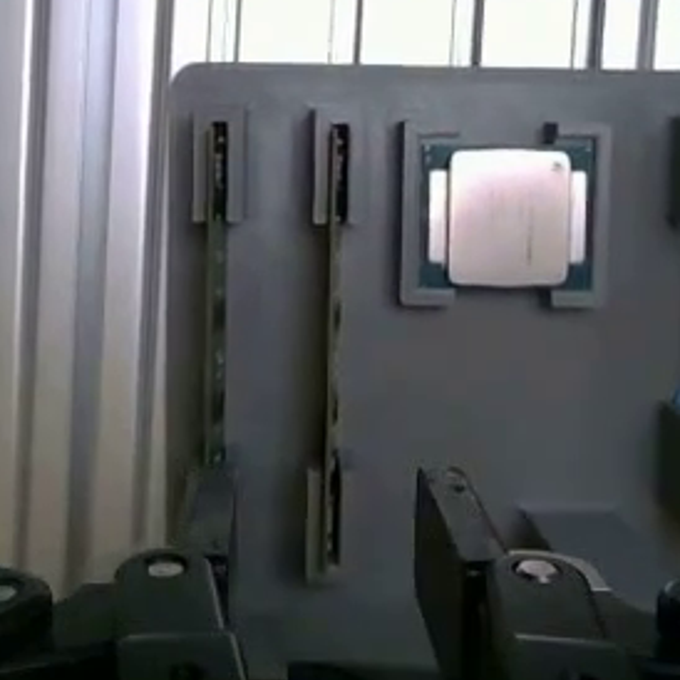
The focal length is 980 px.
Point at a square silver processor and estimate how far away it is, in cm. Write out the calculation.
Position in the image: (510, 194)
Edge pixels: (510, 150), (510, 286)
Apparent size = 286 - 150 = 136 px
Real size: about 4.2 cm
Distance = focal length * real size / apparent size = 980 * 4.2 / 136 = 30.3 cm
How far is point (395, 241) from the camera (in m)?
0.313
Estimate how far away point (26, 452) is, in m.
0.325
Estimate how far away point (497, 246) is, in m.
0.301
